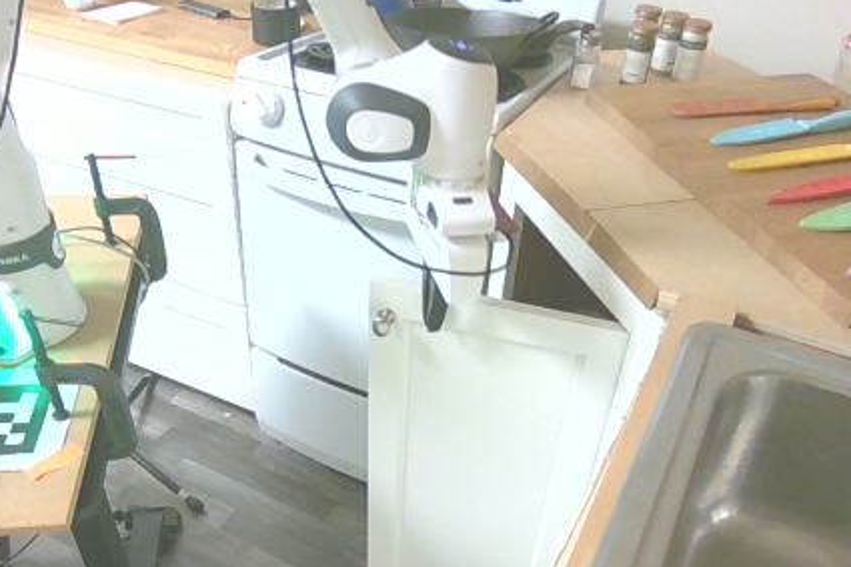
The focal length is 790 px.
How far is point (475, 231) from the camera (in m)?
0.832
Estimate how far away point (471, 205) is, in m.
0.840
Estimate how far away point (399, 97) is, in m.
0.786
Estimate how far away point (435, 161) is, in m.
0.835
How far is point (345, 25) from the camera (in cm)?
85.7
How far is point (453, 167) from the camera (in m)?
0.834
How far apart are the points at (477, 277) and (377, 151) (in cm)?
17.1
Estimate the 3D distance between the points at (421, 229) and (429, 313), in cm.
10.5
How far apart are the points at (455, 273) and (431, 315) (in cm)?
14.4
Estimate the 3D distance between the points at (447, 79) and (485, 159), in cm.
10.4
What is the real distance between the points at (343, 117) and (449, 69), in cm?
11.6
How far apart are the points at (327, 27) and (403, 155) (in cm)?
17.8
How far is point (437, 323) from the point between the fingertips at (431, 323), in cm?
1.2
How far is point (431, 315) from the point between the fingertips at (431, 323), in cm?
2.5
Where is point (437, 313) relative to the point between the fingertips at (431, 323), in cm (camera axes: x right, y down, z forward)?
0.7, -1.2, -2.4
